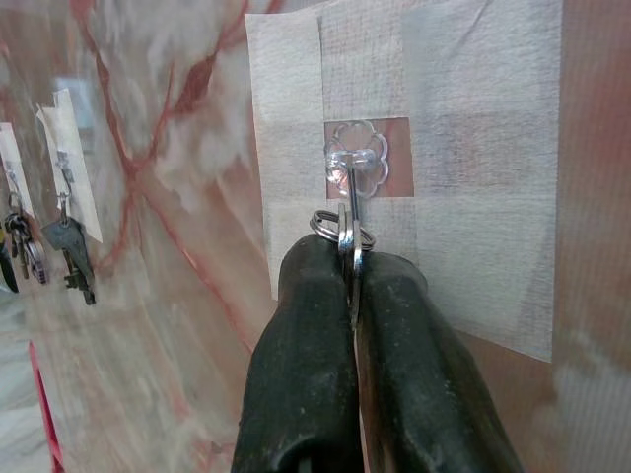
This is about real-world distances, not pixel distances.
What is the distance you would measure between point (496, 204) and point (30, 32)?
1.200ft

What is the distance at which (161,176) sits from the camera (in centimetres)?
20.9

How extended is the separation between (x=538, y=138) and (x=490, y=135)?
0.01 m

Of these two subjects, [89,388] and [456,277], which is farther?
[89,388]

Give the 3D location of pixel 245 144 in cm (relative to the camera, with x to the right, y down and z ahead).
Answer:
(-2.8, -3.4, 15.3)

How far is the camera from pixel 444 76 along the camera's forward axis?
0.10 metres

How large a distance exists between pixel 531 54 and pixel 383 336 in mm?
65

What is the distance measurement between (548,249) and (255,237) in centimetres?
10.7

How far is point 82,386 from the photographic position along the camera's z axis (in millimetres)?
468

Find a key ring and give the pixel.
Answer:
[341,232]

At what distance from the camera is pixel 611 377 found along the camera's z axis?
86 millimetres

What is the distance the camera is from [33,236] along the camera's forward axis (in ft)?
1.55

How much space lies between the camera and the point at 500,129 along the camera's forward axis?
3.51 inches

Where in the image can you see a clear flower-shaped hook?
(355,162)

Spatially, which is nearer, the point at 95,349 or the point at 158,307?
the point at 158,307

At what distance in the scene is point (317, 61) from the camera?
120 mm

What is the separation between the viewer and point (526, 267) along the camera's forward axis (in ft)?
0.30

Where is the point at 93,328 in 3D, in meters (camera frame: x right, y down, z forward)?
(-0.212, 0.089, 0.375)

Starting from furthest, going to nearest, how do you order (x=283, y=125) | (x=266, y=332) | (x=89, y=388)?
(x=89, y=388)
(x=283, y=125)
(x=266, y=332)
